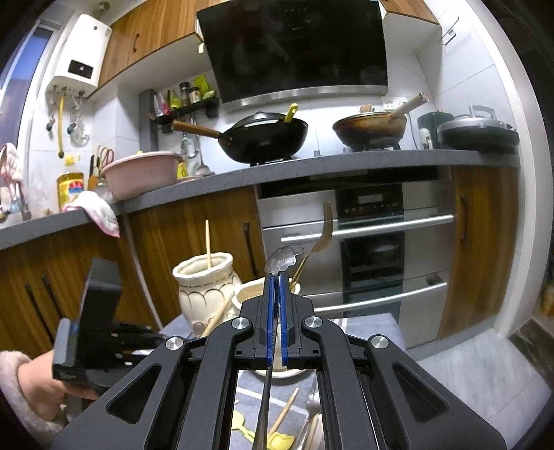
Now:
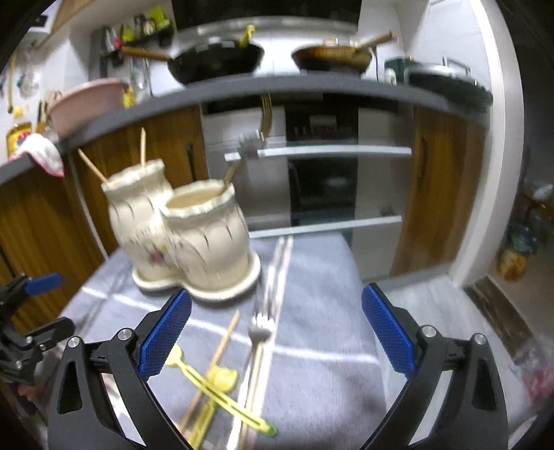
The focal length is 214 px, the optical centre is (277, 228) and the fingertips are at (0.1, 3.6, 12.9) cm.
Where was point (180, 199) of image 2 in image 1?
[249, 292]
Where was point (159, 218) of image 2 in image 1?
[231, 308]
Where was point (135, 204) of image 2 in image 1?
[207, 293]
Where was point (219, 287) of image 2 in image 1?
[281, 367]
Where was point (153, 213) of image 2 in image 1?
[224, 302]
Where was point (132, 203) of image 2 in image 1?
[204, 293]
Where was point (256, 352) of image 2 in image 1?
[312, 421]
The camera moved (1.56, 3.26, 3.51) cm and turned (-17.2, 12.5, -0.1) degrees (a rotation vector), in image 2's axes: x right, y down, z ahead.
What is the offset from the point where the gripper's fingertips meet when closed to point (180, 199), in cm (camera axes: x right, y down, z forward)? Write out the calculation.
Match in image 1: (249, 292)
Lens distortion: too large to triangulate
Depth ≈ 22.0 cm
Right of the camera ≈ -10.9 cm
Down from the camera ≈ -3.3 cm
Offset = (right, down, depth) - fingertips = (-10.9, -3.3, 22.0) - (0.1, 3.6, 12.9) = (-11.0, -6.9, 9.1) cm
Is that point where the fingertips would close? no
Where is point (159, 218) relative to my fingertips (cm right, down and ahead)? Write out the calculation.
Match in image 1: (231, 308)
Lens distortion: too large to triangulate
Depth ≈ 19.7 cm
Right of the camera ≈ -12.2 cm
Down from the camera ≈ -1.1 cm
Offset = (right, down, depth) - fingertips = (-12.2, -1.1, 19.7) - (0.1, 3.6, 12.9) = (-12.3, -4.7, 6.8) cm
Is that point where the fingertips would close? no
